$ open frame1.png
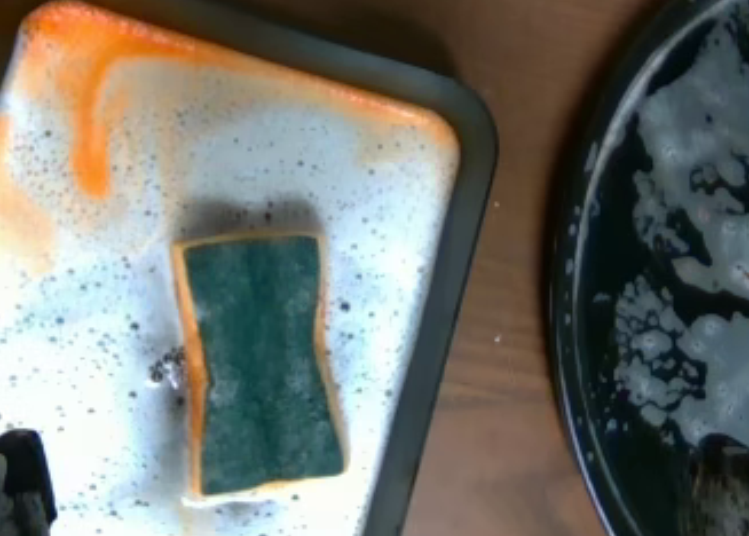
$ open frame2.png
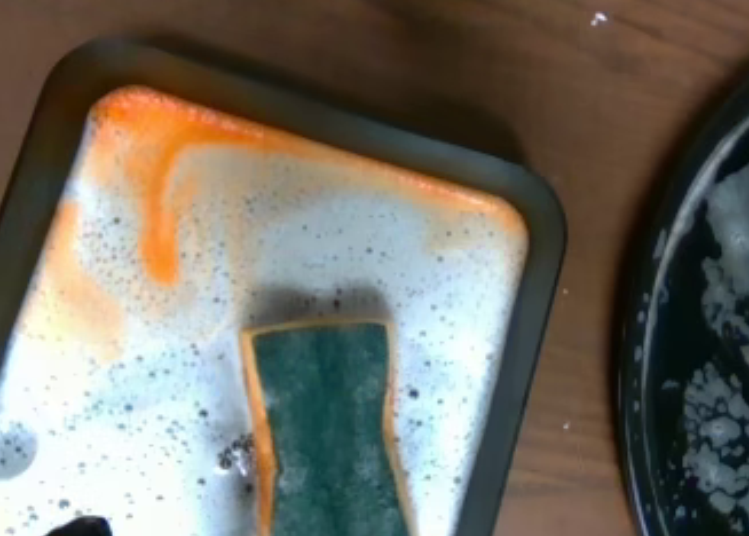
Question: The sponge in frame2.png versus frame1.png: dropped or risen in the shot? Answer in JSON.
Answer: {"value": "dropped"}

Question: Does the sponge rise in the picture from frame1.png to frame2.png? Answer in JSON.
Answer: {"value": "no"}

